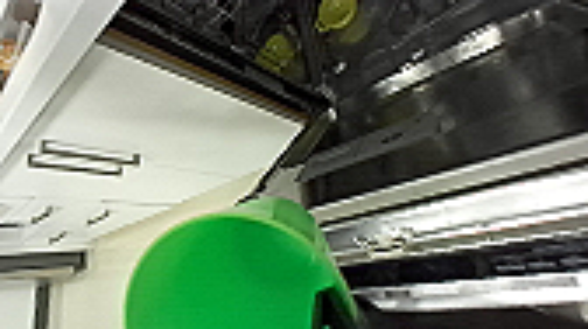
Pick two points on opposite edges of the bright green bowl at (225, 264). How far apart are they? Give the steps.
Physical span ≈ 9.2 cm
Endpoints: (138, 264), (334, 264)
Apparent span = 334 - 138 = 196 px
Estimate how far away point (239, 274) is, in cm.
18.2
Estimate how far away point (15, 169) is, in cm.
93.7
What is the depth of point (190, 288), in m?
0.17
